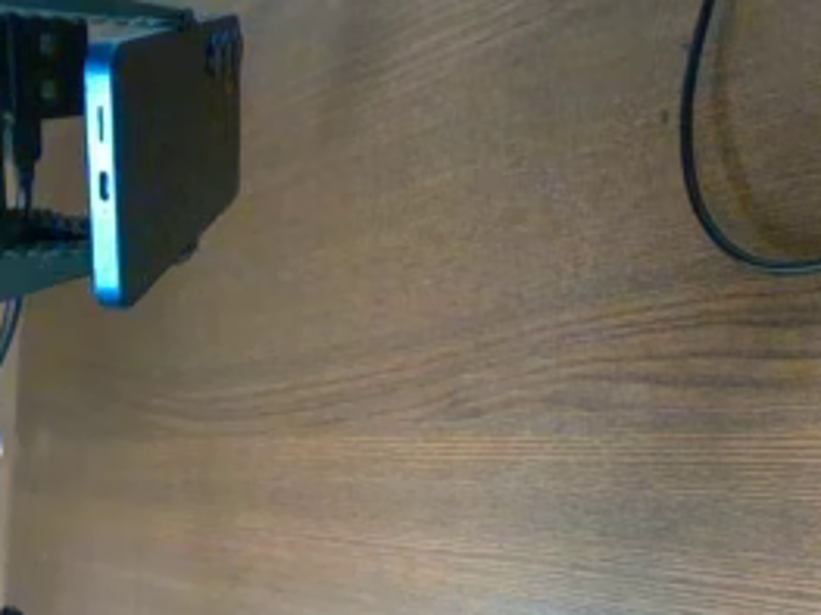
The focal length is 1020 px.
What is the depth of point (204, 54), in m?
0.34
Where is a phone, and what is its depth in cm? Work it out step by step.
Pixel: (160, 76)
Opposite edges: (163, 32), (163, 273)
Span in pixels = 273 - 32 = 241 px
Real span ≈ 7.2 cm
Depth = focal length · real span / span in pixels = 1020 · 7.2 / 241 = 30.5 cm
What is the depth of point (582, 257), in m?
0.42
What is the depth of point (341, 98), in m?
0.57
